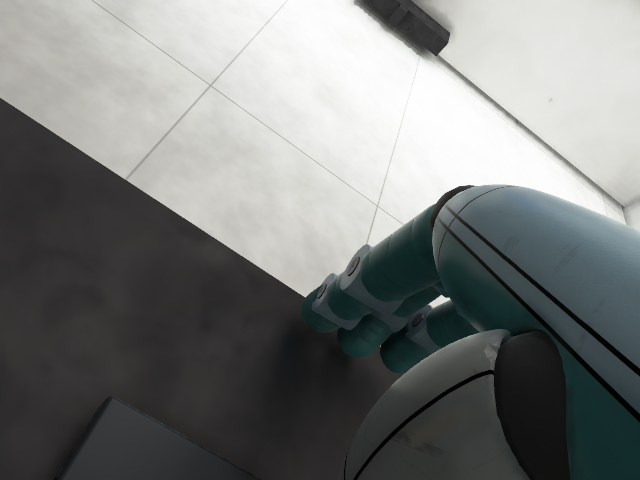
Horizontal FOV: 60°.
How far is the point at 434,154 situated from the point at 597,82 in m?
1.02

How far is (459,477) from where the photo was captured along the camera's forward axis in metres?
0.08

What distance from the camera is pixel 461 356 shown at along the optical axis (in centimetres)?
9.0

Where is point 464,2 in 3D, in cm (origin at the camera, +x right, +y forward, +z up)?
(63.4, 244.8, 104.3)

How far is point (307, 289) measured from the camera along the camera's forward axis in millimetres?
1339

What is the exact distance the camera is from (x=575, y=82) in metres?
2.55

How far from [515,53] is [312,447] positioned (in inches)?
104.26

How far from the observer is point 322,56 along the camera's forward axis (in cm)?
202.7

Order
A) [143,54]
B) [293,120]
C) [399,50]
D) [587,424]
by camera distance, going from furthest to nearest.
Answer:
[399,50]
[293,120]
[143,54]
[587,424]

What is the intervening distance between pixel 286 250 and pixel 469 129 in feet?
4.42

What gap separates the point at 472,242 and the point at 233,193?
1.29 m

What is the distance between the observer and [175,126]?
4.590 feet

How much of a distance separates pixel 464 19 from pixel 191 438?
2623 millimetres

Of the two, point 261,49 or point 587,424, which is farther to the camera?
point 261,49

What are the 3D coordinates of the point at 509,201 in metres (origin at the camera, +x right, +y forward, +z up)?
(0.040, 0.118, 0.008)

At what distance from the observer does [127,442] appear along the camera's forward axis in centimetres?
17.0

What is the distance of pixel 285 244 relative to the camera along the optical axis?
138.3 cm

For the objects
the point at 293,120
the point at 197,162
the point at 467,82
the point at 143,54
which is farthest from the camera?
the point at 467,82

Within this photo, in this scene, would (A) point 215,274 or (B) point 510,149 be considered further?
(B) point 510,149

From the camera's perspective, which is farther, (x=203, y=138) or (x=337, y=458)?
(x=203, y=138)

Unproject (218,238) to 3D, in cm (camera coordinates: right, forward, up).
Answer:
(-23.2, 127.3, 0.3)

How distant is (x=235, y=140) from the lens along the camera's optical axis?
1497mm

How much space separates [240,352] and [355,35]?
224.7 cm
